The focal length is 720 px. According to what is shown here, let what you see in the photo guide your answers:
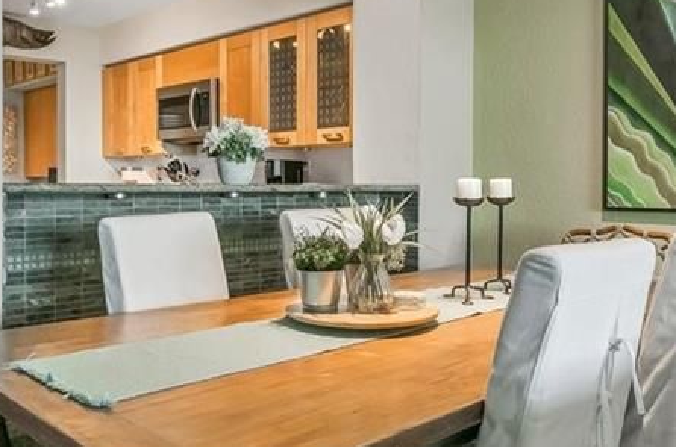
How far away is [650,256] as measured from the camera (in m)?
1.39

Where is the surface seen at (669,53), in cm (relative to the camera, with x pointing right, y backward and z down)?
(145, -315, -75)

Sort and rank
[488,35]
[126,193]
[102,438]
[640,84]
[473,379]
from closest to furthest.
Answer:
[102,438] → [473,379] → [126,193] → [640,84] → [488,35]

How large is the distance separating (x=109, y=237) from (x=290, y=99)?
2450 millimetres

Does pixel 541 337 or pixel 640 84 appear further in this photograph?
pixel 640 84

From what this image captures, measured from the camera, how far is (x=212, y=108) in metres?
4.97

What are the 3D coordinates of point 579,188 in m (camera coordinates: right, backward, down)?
(1.17, -3.50, -0.18)

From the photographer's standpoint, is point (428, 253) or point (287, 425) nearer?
point (287, 425)

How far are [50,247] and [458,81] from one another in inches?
90.1

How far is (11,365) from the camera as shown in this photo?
5.03 feet

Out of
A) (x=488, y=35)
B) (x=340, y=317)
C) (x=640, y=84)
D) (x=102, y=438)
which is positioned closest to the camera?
(x=102, y=438)

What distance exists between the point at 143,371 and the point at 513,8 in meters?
2.95

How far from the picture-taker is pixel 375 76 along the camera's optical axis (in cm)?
380

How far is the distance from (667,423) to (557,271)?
720 millimetres

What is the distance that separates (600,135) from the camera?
3.41 m

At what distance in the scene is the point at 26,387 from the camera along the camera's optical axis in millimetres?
1403

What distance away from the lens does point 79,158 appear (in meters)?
6.09

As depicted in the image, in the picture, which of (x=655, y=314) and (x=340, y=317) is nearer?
(x=655, y=314)

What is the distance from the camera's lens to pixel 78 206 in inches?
98.6

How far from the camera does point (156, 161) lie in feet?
19.5

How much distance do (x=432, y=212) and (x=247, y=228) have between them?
1.13 meters

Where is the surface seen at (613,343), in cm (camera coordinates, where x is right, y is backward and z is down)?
(50, -135, 22)

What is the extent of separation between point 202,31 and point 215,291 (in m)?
3.14
